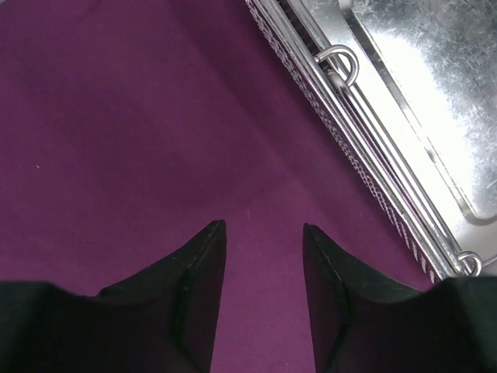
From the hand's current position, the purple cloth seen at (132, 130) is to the left.
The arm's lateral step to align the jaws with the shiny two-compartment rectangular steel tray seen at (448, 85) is 10.5 centimeters right.
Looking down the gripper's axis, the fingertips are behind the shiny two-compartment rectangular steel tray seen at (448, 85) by 8.5 centimeters.
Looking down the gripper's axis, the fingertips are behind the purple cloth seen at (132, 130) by 6.2 centimeters.
